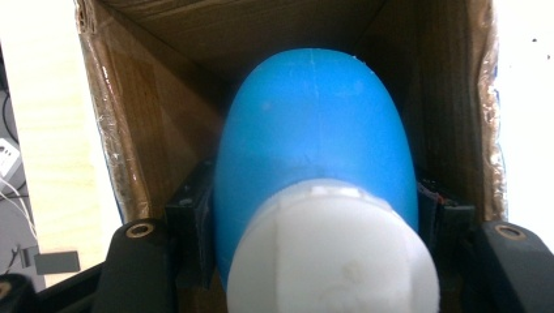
<question>Tell me the distance from the viewpoint to the blue bottle at (314, 131). [centimetres]</question>
<answer>7.2 cm</answer>
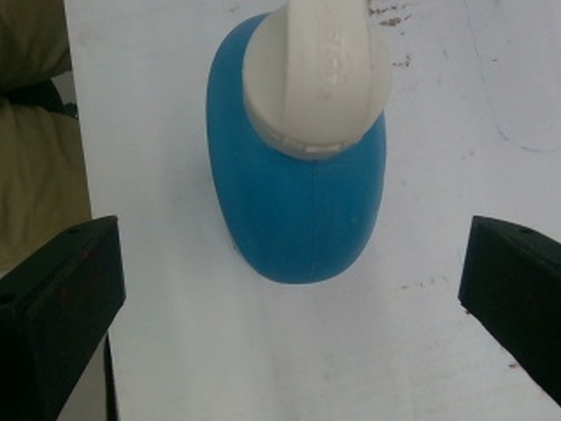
<question>Tell me the distance from the viewpoint to the surface at (21, 172). [centimetres]</question>
<answer>33.7 cm</answer>
